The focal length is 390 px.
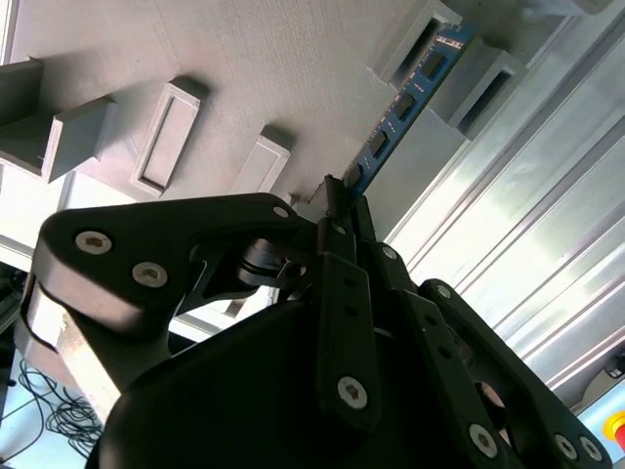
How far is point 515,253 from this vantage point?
233mm

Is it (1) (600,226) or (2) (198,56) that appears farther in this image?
(1) (600,226)

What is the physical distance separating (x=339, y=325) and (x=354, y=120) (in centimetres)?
13.3

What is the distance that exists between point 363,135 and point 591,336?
218 millimetres

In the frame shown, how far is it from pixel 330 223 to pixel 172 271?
5.9 cm

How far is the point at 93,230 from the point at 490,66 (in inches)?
6.05

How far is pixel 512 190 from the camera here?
0.695 feet

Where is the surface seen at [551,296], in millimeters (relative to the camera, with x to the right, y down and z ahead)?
(155, 42, 248)

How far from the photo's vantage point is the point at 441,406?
0.072 metres

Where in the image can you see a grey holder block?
(462,63)

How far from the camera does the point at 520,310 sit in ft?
0.838

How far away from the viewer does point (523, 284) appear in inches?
9.63

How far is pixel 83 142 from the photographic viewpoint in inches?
7.20

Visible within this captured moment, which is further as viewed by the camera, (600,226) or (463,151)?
(600,226)

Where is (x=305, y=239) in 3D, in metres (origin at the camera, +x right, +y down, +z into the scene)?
(-0.002, 0.003, 0.122)

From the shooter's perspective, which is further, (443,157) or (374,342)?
(443,157)

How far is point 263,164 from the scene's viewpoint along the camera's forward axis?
0.631 ft

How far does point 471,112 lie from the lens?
0.546 feet
